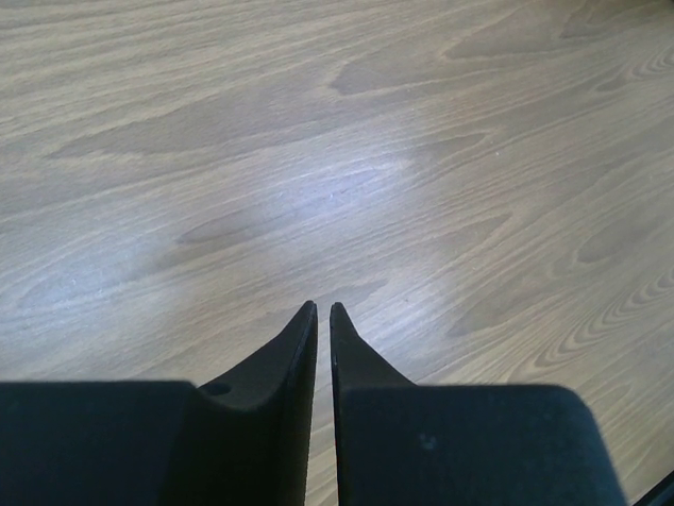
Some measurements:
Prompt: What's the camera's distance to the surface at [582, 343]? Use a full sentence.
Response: In camera coordinates, the surface at [582, 343] has a depth of 38.9 cm.

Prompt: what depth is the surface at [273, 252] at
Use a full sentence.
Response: The camera sees the surface at [273, 252] at a depth of 29.2 cm.

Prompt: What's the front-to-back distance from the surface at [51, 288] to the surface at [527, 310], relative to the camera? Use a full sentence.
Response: Behind the surface at [51, 288], at a greater camera distance, sits the surface at [527, 310], by 12.1 cm.

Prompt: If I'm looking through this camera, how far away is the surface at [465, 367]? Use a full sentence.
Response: The surface at [465, 367] has a depth from the camera of 34.4 cm.

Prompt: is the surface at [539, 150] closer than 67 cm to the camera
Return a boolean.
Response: true

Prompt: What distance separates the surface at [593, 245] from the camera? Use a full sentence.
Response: Along the camera's viewing axis, the surface at [593, 245] is 39.7 cm out.

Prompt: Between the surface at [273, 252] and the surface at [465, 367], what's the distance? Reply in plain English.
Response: Straight-line distance, the surface at [273, 252] to the surface at [465, 367]: 18.6 cm.

